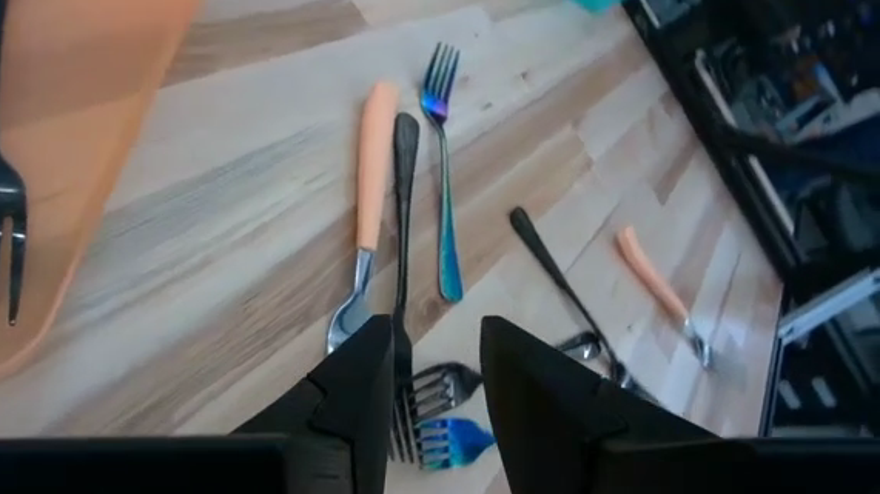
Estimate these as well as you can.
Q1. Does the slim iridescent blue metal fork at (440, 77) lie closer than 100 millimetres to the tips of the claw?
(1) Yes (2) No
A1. (2)

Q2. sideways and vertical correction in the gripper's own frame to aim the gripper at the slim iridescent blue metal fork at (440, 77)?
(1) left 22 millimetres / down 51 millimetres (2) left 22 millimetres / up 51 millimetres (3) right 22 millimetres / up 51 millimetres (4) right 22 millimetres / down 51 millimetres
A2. (3)

